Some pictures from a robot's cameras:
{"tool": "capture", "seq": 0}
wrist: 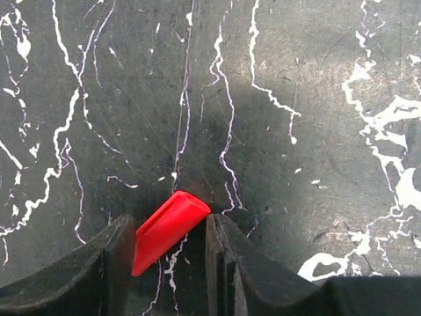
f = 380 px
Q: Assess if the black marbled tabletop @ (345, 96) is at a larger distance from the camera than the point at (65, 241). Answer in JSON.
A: {"estimate": false}
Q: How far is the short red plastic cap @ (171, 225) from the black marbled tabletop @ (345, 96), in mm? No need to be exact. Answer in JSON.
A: {"estimate_mm": 79}
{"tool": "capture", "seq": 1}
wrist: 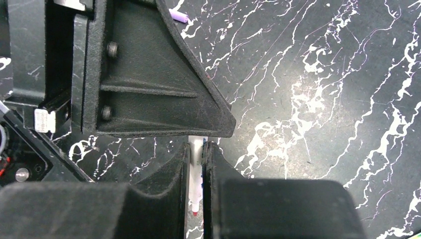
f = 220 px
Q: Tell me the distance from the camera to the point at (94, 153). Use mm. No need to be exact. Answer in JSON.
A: {"estimate_mm": 311}
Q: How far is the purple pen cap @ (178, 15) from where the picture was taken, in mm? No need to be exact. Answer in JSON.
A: {"estimate_mm": 329}
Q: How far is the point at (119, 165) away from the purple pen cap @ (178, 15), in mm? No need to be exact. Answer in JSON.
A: {"estimate_mm": 239}
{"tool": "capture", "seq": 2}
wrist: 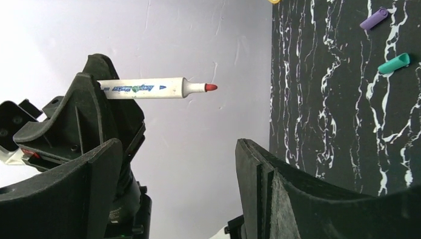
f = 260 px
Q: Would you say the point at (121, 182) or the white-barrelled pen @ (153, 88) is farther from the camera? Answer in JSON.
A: {"estimate": "point at (121, 182)"}
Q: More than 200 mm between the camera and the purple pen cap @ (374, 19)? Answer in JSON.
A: {"estimate": true}
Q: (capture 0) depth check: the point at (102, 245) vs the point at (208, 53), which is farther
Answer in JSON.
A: {"estimate": "point at (208, 53)"}
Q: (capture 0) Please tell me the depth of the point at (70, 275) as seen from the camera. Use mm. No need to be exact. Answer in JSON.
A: {"estimate_mm": 83}
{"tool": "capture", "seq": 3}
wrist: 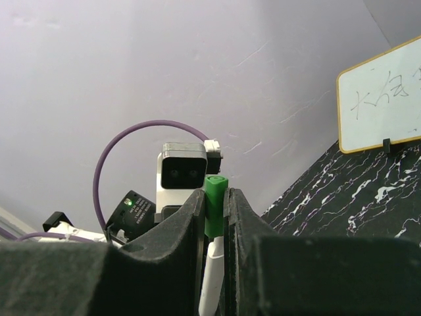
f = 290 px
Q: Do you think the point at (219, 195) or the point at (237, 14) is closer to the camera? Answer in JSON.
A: {"estimate": "point at (219, 195)"}
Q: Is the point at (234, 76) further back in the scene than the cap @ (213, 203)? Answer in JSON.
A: {"estimate": true}
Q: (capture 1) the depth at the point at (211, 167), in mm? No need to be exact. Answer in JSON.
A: {"estimate_mm": 96}
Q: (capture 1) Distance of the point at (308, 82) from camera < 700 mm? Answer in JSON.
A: {"estimate": true}
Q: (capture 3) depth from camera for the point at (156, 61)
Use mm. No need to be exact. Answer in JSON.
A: {"estimate_mm": 682}
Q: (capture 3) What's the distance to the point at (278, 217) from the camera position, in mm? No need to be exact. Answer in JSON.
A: {"estimate_mm": 704}
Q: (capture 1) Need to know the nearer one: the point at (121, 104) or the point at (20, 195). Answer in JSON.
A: {"estimate": "point at (20, 195)"}
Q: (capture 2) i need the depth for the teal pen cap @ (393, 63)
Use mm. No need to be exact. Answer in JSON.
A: {"estimate_mm": 292}
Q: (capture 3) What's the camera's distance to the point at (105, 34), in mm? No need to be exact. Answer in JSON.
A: {"estimate_mm": 655}
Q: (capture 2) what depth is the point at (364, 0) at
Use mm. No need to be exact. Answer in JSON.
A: {"estimate_mm": 350}
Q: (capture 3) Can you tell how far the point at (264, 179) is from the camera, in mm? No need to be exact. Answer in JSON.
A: {"estimate_mm": 783}
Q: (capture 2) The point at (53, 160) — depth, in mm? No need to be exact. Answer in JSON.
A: {"estimate_mm": 217}
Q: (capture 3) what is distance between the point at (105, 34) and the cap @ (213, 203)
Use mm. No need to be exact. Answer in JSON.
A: {"estimate_mm": 638}
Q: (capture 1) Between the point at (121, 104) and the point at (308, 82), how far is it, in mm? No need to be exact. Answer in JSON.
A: {"estimate_mm": 264}
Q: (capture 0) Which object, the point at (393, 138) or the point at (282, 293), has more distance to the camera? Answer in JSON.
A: {"estimate": "point at (393, 138)"}
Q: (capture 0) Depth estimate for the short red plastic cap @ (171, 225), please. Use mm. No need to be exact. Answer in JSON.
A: {"estimate_mm": 145}
